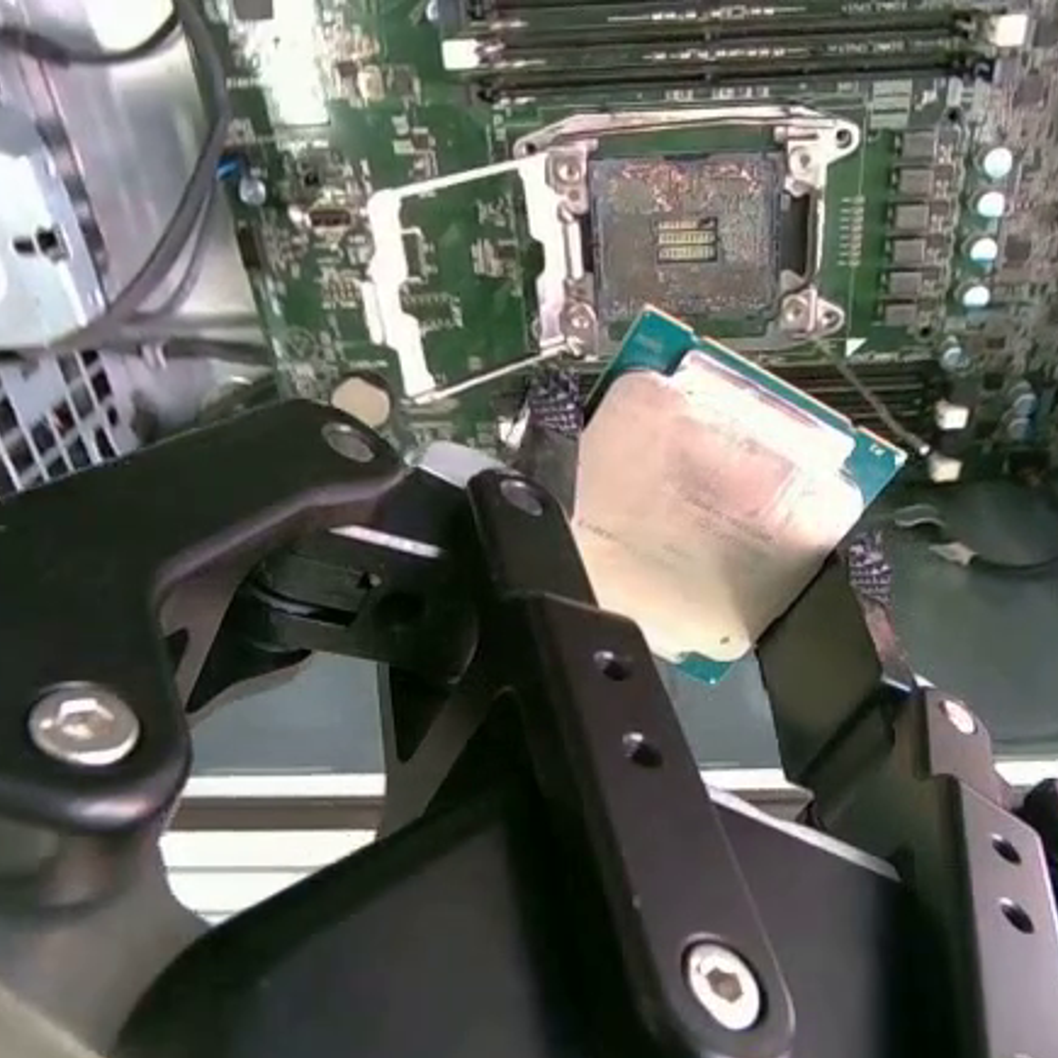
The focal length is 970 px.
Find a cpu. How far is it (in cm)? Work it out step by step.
Pixel: (721, 502)
Endpoints: (581, 436), (814, 573)
Apparent span = √((814 - 581)² + (573 - 436)²) = 270 px
Actual span ≈ 4.1 cm
Distance from the camera = focal length × actual span / apparent span = 970 × 4.1 / 270 = 14.7 cm
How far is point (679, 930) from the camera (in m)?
0.06
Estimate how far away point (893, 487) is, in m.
0.35
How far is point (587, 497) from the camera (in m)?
0.14
